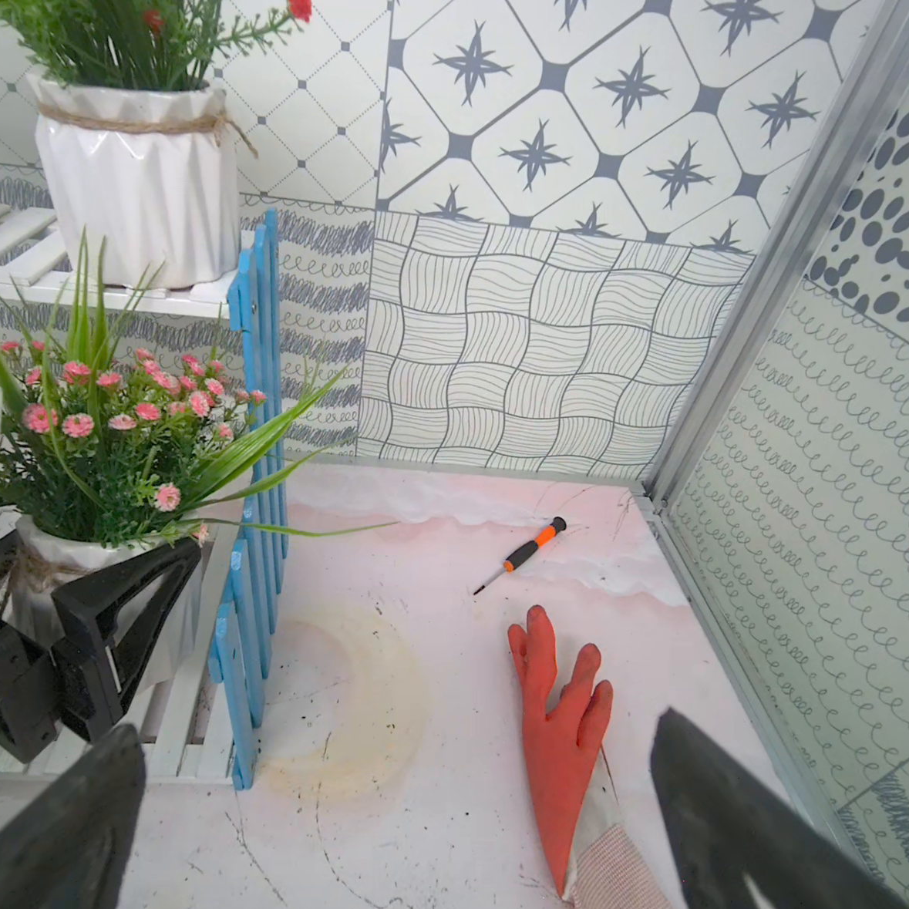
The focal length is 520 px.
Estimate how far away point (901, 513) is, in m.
0.391
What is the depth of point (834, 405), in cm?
45.2
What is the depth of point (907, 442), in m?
0.390
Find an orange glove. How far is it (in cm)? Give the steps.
Location: (564, 737)
Endpoints: (524, 754), (601, 743)
Size in the image = √((601 − 524)² + (754 − 743)²) = 78 px
True size ≈ 5.5 cm
Depth = focal length × true size / size in the image = 520 × 5.5 / 78 = 36.7 cm
